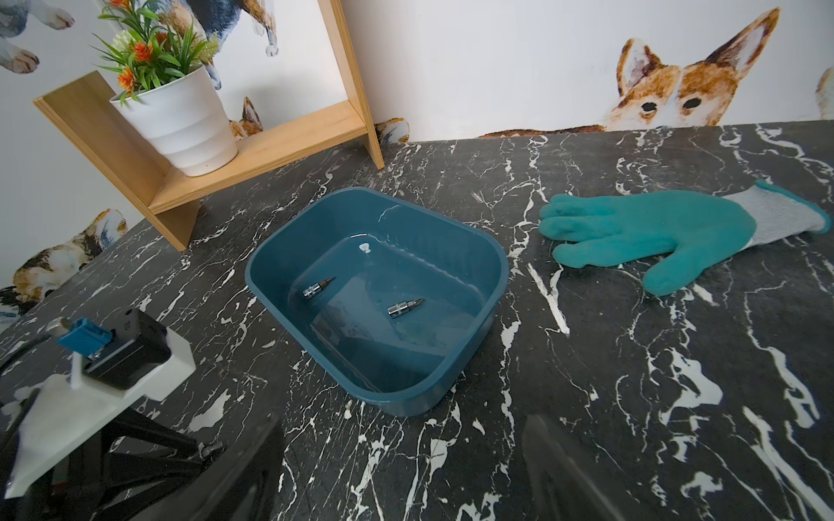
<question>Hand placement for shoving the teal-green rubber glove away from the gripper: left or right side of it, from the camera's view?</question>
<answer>left</answer>
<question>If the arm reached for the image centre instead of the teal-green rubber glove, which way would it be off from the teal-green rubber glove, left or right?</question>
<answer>left</answer>
